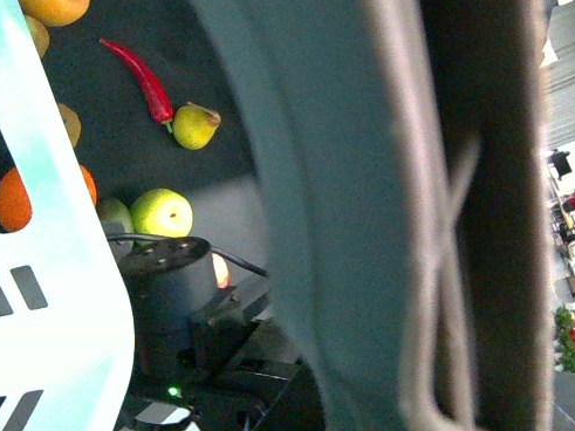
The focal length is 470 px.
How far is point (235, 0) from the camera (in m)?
0.06
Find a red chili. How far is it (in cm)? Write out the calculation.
Location: (143, 81)
Opposite edges: (115, 41), (169, 119)
Span in the image = √((169 − 115)² + (119 − 41)²) = 95 px
Real span ≈ 13.9 cm
Depth = focal length × real span ÷ span in the image = 470 × 13.9 ÷ 95 = 68.8 cm
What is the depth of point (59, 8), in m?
0.57
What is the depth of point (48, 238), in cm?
20.3
